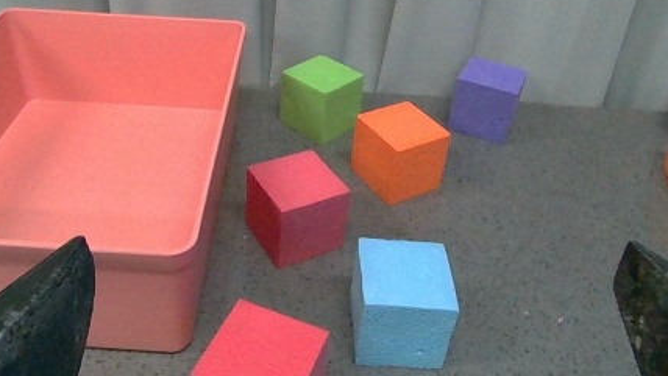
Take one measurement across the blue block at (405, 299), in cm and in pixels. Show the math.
Real span ≈ 8.2 cm
Opposite edges: (402, 365), (408, 240)
Span in pixels = √((408 - 402)² + (365 - 240)²) = 125 px
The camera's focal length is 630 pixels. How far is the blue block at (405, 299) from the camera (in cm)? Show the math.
Distance from the camera = focal length × real span / span in pixels = 630 × 8.2 / 125 = 41.3 cm
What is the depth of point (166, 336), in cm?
39.7
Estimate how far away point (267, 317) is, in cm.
36.7
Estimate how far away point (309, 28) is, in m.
0.69
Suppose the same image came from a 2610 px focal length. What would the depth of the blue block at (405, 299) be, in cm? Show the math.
Distance from the camera = focal length × real span / span in pixels = 2610 × 8.2 / 125 = 171.2 cm
